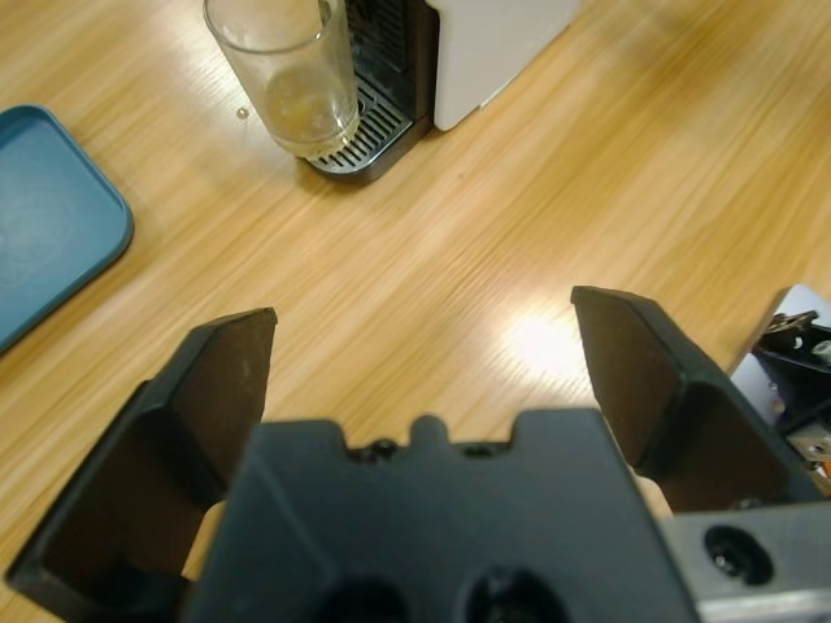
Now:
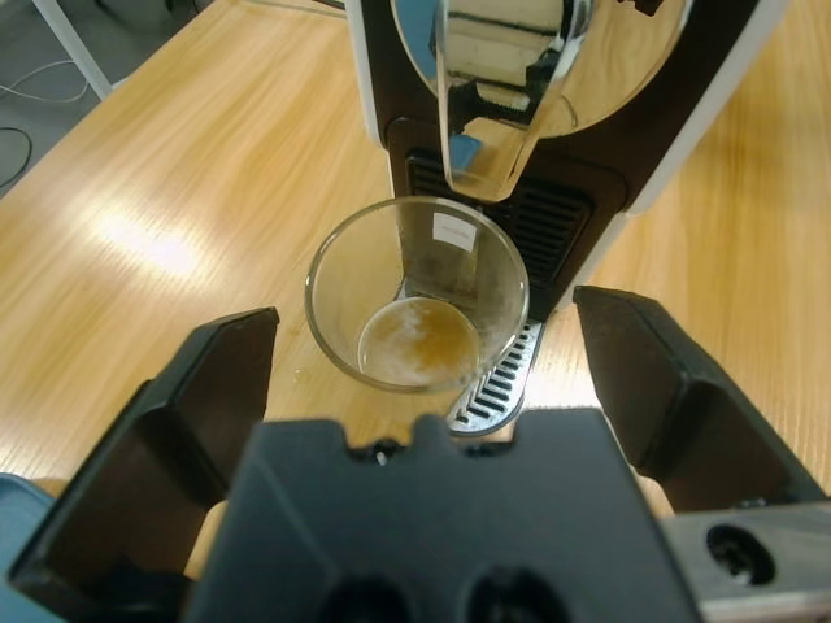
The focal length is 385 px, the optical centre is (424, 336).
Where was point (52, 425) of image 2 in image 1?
[77, 94]
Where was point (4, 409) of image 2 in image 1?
[51, 77]
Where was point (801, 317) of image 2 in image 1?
[627, 206]
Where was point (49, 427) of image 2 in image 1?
[75, 95]
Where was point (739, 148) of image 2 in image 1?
[676, 69]
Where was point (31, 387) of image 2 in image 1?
[71, 68]
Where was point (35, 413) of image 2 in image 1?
[69, 84]
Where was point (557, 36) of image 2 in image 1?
out of view
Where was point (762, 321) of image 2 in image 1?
[592, 197]
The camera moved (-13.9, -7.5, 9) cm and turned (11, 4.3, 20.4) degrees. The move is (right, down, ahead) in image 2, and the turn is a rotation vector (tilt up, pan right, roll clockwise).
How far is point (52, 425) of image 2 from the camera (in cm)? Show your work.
Same point in image 1: (77, 94)
Lens distortion: too large to triangulate
Estimated depth ≈ 21.3 cm
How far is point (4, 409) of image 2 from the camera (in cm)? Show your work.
Same point in image 1: (51, 77)
Lens distortion: too large to triangulate
Estimated depth ≈ 21.6 cm
